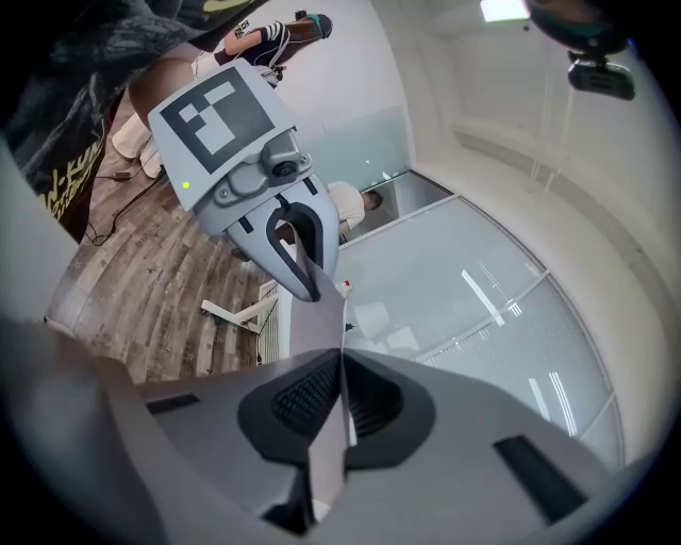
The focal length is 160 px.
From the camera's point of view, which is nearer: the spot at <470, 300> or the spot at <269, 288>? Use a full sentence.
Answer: Between the spot at <470, 300> and the spot at <269, 288>, the lens is nearest to the spot at <470, 300>.
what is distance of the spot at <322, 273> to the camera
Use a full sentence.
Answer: Measured from the camera, the spot at <322, 273> is 14.2 cm away.
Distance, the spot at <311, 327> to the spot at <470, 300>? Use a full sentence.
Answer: Between the spot at <311, 327> and the spot at <470, 300>, the distance is 93.8 cm.
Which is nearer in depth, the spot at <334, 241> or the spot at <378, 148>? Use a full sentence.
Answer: In this photo, of the spot at <334, 241> and the spot at <378, 148>, the one closer to the camera is the spot at <334, 241>.
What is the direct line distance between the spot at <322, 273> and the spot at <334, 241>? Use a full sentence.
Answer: distance from the spot at <322, 273> to the spot at <334, 241> is roughly 3.2 cm
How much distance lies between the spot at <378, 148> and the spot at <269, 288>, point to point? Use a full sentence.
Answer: From the spot at <378, 148> to the spot at <269, 288> it is 175.5 cm.
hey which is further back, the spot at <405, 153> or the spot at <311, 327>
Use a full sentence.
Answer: Between the spot at <405, 153> and the spot at <311, 327>, the one lying at greater depth is the spot at <405, 153>.
